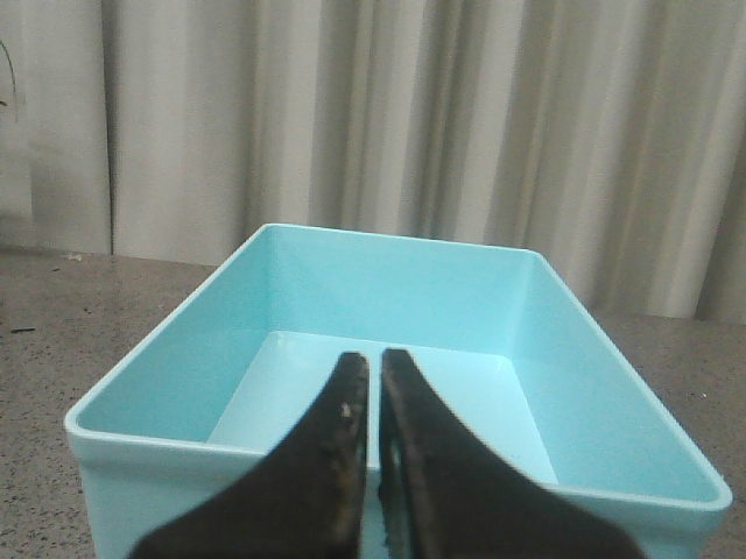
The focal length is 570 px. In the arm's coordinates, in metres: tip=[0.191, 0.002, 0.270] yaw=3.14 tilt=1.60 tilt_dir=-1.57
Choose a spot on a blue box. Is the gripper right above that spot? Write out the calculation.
Blue box: at (208, 393)
Spot straight below the gripper: below the image
Offset right in the image ≈ -0.078 m
Offset up in the image ≈ 0.214 m
Image right, in the arm's axes = (cos(yaw), sin(yaw)) = (cos(3.14), sin(3.14)) = (-1.000, 0.002)
Image up, in the arm's axes = (-sin(yaw), cos(yaw)) = (-0.002, -1.000)
Move = offset right × image right + offset up × image up = -0.078 × (-1.000, 0.002) + 0.214 × (-0.002, -1.000) = (0.078, -0.214) m
Target = tip + move = (0.191, 0.002) + (0.078, -0.214) = (0.269, -0.212) m
Length of the move = √(0.078² + (-0.214)²) = 0.228 m
Lined up (within 0.02 m)? 0.228 ≥ 0.02, so no
